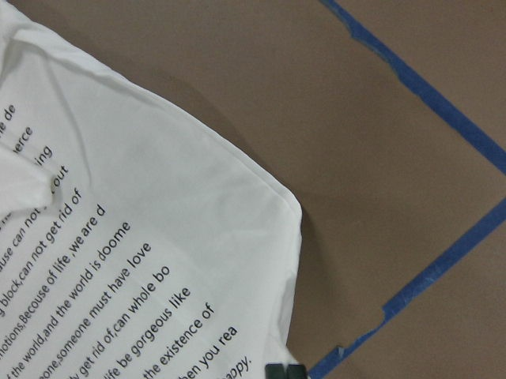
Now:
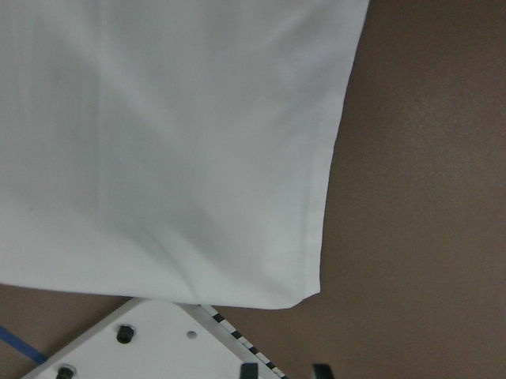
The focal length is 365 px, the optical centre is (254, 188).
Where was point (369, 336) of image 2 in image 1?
out of view
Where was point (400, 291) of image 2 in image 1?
out of view
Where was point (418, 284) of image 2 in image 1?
out of view
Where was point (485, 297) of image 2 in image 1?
out of view
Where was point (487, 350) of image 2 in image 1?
out of view
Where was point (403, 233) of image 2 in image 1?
out of view
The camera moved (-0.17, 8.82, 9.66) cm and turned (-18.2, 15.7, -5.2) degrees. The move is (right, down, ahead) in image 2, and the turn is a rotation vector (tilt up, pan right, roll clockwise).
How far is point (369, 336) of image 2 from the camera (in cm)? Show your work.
Match in image 1: out of view, so can't triangulate
Depth ~ 25.7 cm
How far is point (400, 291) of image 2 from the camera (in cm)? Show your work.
Match in image 1: out of view, so can't triangulate
Depth ~ 24.2 cm
